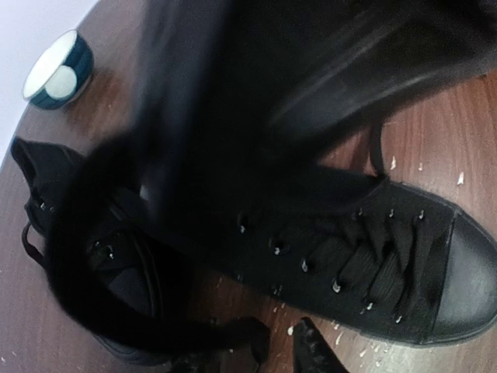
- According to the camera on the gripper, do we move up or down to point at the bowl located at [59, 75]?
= up
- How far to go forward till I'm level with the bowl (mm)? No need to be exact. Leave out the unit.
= 195
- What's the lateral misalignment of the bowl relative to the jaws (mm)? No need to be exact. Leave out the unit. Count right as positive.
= -231
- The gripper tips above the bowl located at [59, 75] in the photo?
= no
